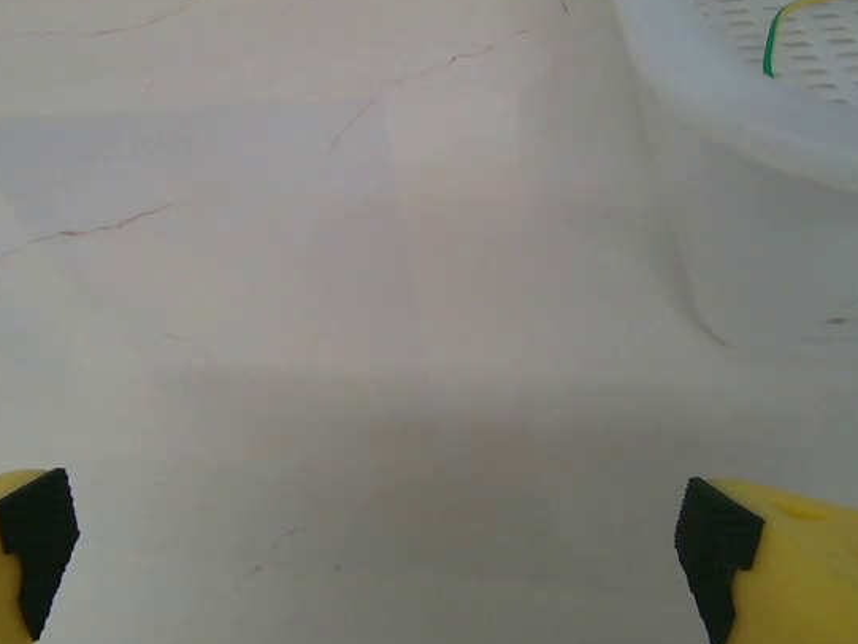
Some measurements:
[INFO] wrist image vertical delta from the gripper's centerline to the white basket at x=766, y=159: 1.9 inches up
